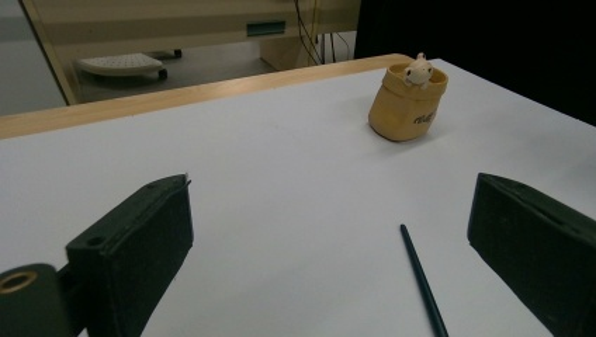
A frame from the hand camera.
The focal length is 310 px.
depth from camera for the spot at [413, 75]
Reply in plain English.
324mm.
How far is the spot at [96, 120] from me, looking through this camera? Reply in plain English.
Maybe 394mm.
What is the distance between the camera and the spot at [489, 205]? Reply in plain English.
That's 85mm.
I'm wondering how far the spot at [425, 62] is from the spot at [82, 54]. Reply in plain English.
Best guess: 1332mm.
When you look at this photo, can you tell me which of the two, the spot at [425, 62] or the spot at [262, 72], is positioned farther away from the camera that took it? Reply in plain English.
The spot at [262, 72] is the more distant one.
Please report the distance between the lens and the spot at [356, 218]. Reply in plain English.
The spot at [356, 218] sits about 280mm away.
Range to the spot at [82, 54]? Reply in plain English.
Roughly 1173mm.
